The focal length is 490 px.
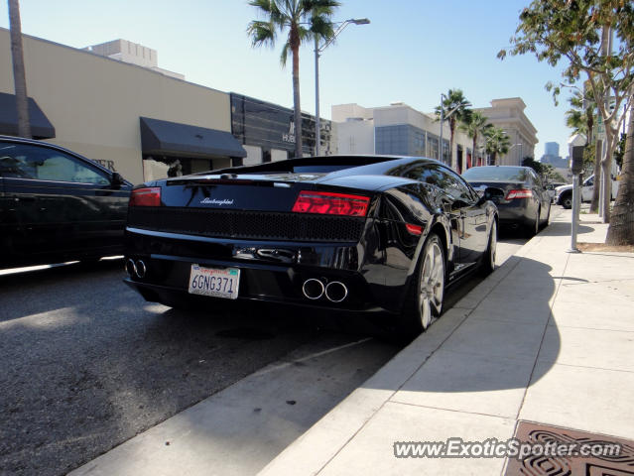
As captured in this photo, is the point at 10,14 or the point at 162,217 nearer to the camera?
the point at 162,217

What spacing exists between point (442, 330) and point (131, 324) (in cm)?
241

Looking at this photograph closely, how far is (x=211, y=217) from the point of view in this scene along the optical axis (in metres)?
3.12

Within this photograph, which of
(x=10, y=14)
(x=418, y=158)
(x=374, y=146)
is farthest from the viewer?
(x=374, y=146)

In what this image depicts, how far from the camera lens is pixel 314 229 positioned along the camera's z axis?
282 centimetres

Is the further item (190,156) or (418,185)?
(190,156)

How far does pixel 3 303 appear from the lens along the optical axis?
181 inches

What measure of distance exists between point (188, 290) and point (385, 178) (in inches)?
58.7

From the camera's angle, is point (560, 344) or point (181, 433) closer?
point (181, 433)

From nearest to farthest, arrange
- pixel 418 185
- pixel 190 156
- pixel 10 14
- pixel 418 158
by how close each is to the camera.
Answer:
1. pixel 418 185
2. pixel 418 158
3. pixel 10 14
4. pixel 190 156

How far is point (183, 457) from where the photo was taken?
211cm

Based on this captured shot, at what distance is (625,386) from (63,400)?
9.58ft

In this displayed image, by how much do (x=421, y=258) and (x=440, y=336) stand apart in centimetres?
56

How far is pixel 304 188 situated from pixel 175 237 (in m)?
0.94

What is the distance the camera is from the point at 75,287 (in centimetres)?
535

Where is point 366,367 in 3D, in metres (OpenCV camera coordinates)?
(0.32, 0.82, 3.13)

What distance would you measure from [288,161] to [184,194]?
3.97 feet

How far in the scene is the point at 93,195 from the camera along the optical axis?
225 inches

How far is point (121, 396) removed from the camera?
2680mm

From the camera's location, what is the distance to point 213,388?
2.80m

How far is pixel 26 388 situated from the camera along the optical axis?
2748 millimetres

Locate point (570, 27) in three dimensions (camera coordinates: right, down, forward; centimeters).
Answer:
(551, -460, 1075)

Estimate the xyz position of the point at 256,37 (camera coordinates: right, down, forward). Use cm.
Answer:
(-260, -862, 2116)
